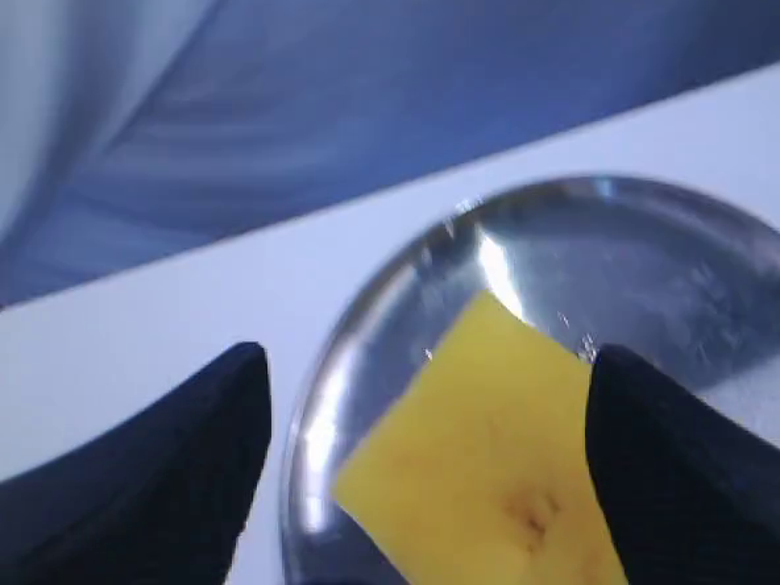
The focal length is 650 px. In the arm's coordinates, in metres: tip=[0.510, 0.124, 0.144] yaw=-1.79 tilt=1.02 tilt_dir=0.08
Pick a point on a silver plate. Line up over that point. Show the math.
Silver plate: at (651, 268)
Spot straight below the gripper: (576, 534)
Gap right in the image ~ 0.039 m
Gap up in the image ~ 0.121 m
Image right, in the arm's axes = (cos(yaw), sin(yaw)) = (cos(-1.79), sin(-1.79)) = (-0.217, -0.976)
Image up, in the arm's axes = (-sin(yaw), cos(yaw)) = (0.976, -0.217)
Move = gap right * image right + gap up * image up = 0.039 * (-0.217, -0.976) + 0.121 * (0.976, -0.217) = (0.110, -0.064) m
Target = tip + move = (0.510, 0.124) + (0.110, -0.064) = (0.620, 0.060) m
Distance to move = sqrt(0.110**2 + (-0.064)**2) = 0.127 m
Lined up before the move (within 0.02 m)? 0.127 >= 0.02, so no
